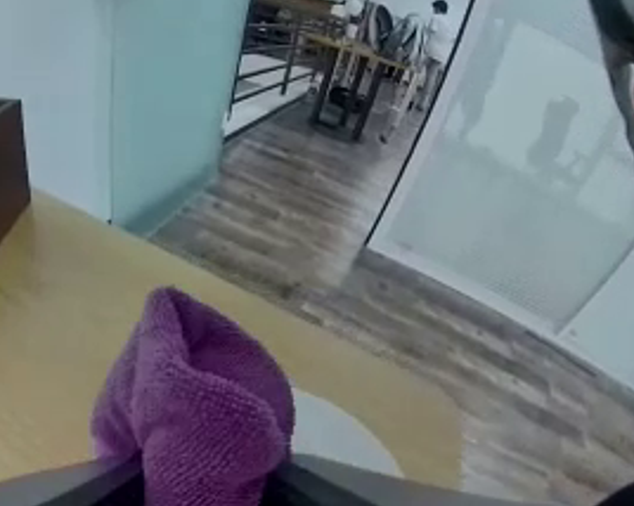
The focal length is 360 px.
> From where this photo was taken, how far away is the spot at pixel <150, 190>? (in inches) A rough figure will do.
Roughly 48in.
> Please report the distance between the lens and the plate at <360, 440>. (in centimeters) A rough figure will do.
Close to 20cm.
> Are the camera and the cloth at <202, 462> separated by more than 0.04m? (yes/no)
yes
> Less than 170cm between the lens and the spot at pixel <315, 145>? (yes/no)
no
